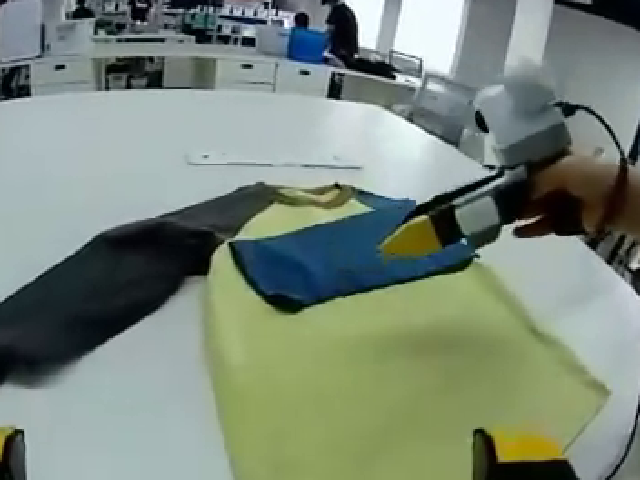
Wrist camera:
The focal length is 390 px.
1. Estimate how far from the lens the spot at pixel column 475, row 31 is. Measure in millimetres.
4046 mm
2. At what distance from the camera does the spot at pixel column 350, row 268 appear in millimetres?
366 mm
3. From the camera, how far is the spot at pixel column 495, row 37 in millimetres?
3804 mm
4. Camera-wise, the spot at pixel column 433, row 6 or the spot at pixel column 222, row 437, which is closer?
the spot at pixel column 222, row 437
